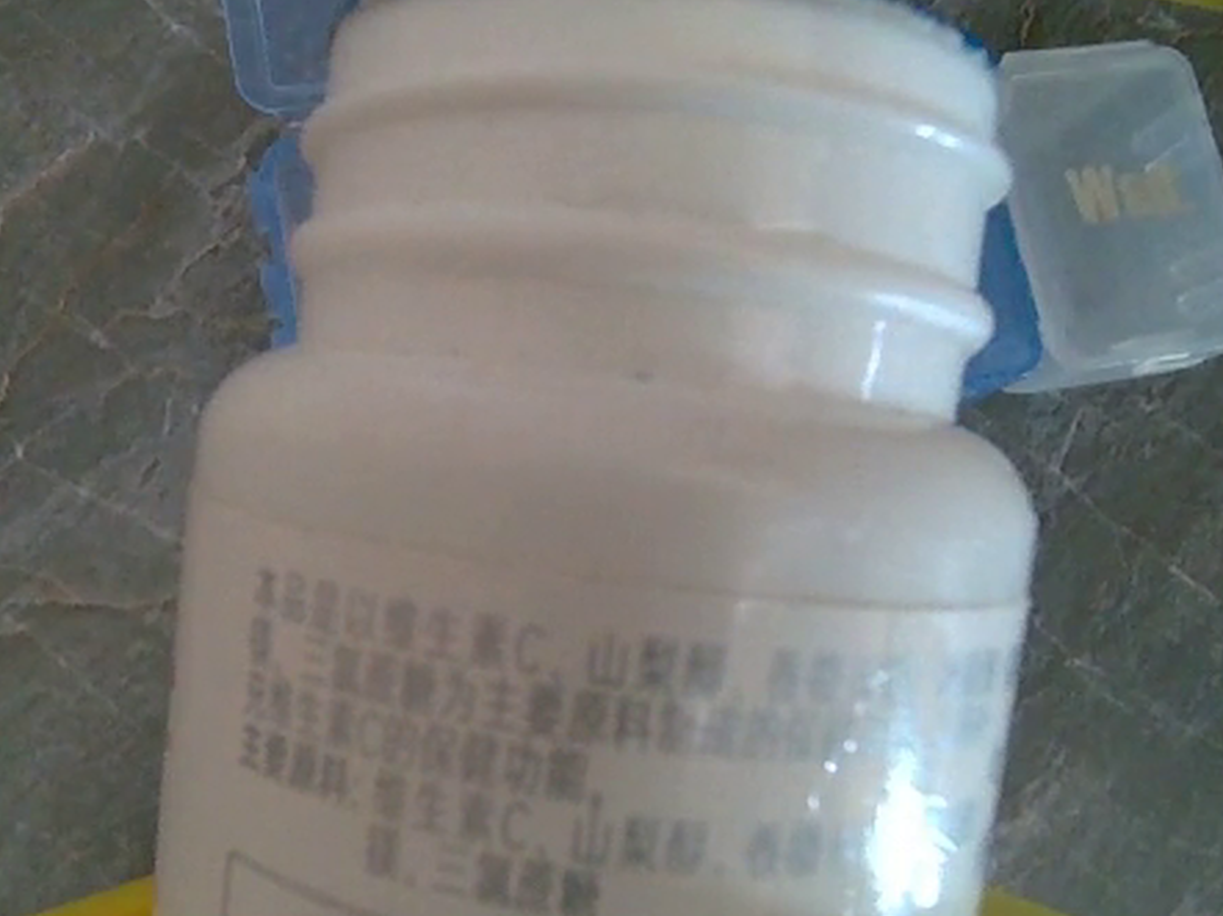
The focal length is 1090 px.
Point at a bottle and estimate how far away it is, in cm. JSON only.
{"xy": [607, 596], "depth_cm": 5.0}
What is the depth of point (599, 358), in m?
0.053
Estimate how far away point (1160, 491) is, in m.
0.147
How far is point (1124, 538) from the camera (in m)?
0.145
